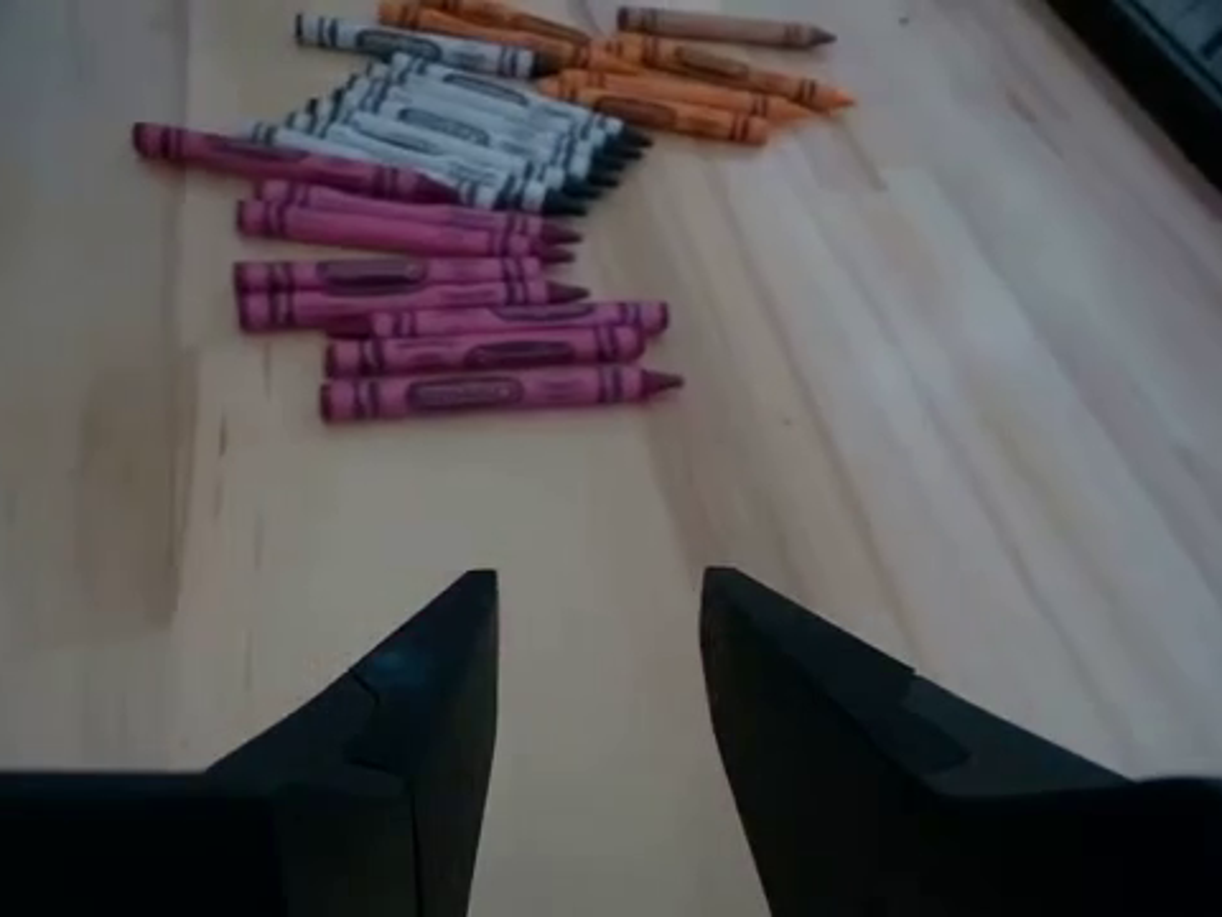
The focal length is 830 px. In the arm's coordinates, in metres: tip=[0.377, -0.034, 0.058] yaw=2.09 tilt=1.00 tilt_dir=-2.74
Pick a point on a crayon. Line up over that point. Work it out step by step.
Crayon: pixel (581, 385)
Where the gripper would land: (516, 747)
Offset right in the image: about 0.015 m
Offset up in the image: about 0.086 m
Image right, in the arm's axes = (cos(yaw), sin(yaw)) = (cos(2.09), sin(2.09)) = (-0.496, 0.868)
Image up, in the arm's axes = (-sin(yaw), cos(yaw)) = (-0.868, -0.496)
Move = offset right * image right + offset up * image up = 0.015 * (-0.496, 0.868) + 0.086 * (-0.868, -0.496) = (-0.082, -0.030) m
Target = tip + move = (0.377, -0.034) + (-0.082, -0.030) = (0.295, -0.064) m
Length of the move = sqrt((-0.082)^2 + (-0.030)^2) = 0.087 m
Lined up before the move (within 0.02 m)? 0.087 >= 0.02, so no
